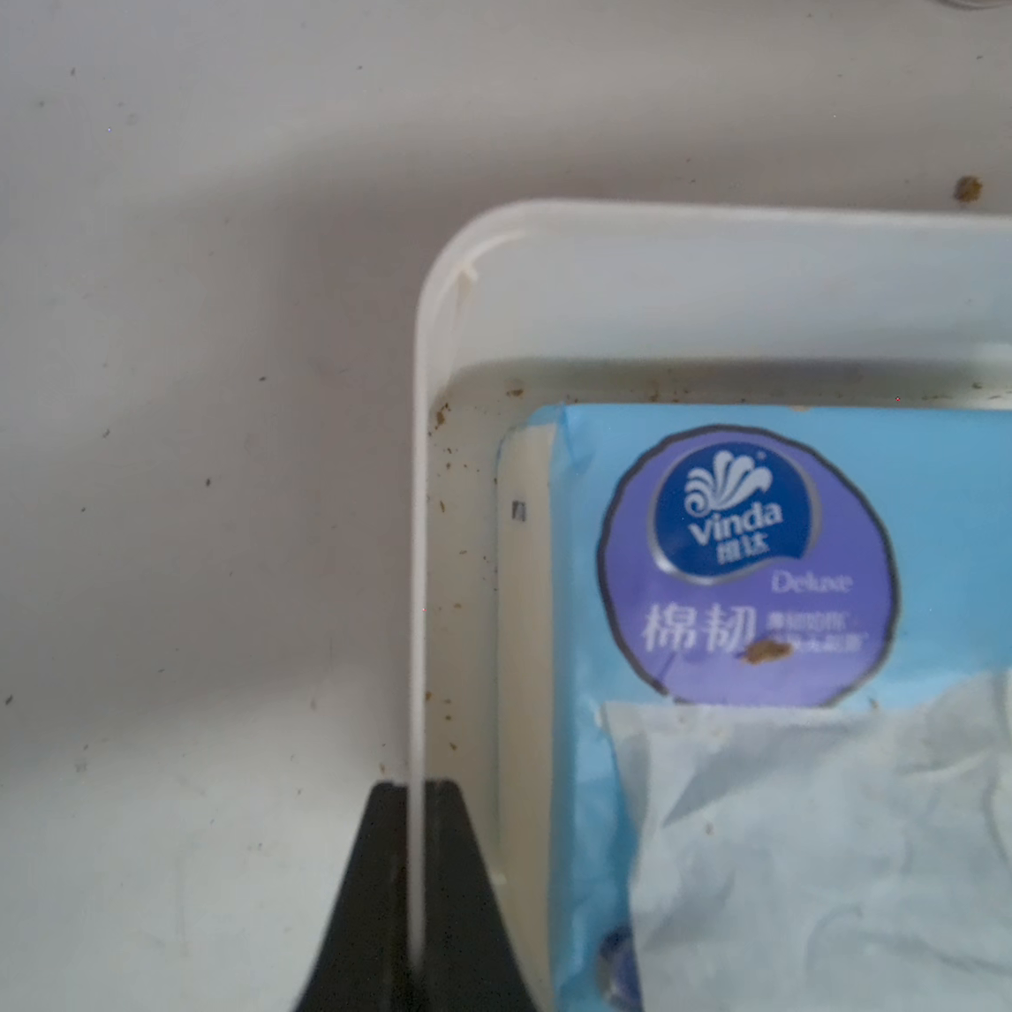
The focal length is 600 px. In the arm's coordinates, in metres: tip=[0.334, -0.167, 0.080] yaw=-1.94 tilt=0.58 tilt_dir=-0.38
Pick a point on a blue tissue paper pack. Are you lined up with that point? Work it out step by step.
Blue tissue paper pack: pixel (796, 557)
Going straight down, the gripper lands at: (422, 699)
Offset right in the picture ≈ 0.064 m
Offset up in the picture ≈ 0.037 m
Picture right, in the arm's axes = (cos(yaw), sin(yaw)) = (cos(-1.94), sin(-1.94)) = (-0.361, -0.933)
Picture up, in the arm's axes = (-sin(yaw), cos(yaw)) = (0.933, -0.361)
Move = offset right × picture right + offset up × picture up = 0.064 × (-0.361, -0.933) + 0.037 × (0.933, -0.361) = (0.011, -0.073) m
Goal = tip + move = (0.334, -0.167) + (0.011, -0.073) = (0.345, -0.240) m
Length of the move = √(0.011² + (-0.073)²) = 0.074 m
Lined up (within 0.02 m)? 0.074 ≥ 0.02, so no
